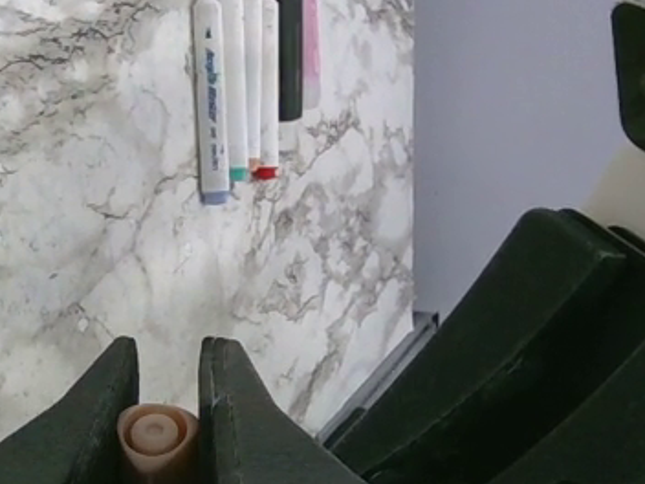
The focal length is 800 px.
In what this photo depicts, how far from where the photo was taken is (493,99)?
0.742 m

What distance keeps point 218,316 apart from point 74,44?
6.58 inches

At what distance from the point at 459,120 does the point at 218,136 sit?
42.7cm

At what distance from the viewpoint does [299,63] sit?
44.4cm

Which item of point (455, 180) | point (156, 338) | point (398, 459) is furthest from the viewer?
point (455, 180)

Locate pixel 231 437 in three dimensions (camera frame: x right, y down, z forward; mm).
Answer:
(-11, 23, 94)

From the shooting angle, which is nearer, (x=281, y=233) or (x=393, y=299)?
(x=281, y=233)

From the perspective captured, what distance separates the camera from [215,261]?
396 mm

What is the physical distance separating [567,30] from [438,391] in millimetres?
604

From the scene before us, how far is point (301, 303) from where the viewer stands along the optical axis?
50.7 cm

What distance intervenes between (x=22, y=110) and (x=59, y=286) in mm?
66

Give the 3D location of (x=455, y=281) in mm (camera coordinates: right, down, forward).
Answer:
(124, 38, 790)

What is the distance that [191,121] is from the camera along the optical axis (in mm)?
365

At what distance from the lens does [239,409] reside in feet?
0.337

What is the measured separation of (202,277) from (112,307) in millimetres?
74

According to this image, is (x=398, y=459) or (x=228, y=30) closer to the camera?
(x=398, y=459)

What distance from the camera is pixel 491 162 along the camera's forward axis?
0.755 meters

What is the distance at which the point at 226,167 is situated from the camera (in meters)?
0.376

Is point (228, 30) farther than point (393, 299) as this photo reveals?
No

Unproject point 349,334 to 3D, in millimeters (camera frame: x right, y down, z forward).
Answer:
(18, 69, 600)

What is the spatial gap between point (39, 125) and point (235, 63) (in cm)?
13.3

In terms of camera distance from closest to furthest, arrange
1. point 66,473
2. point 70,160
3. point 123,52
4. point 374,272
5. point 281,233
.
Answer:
point 66,473, point 70,160, point 123,52, point 281,233, point 374,272

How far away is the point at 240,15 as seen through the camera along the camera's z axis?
382mm
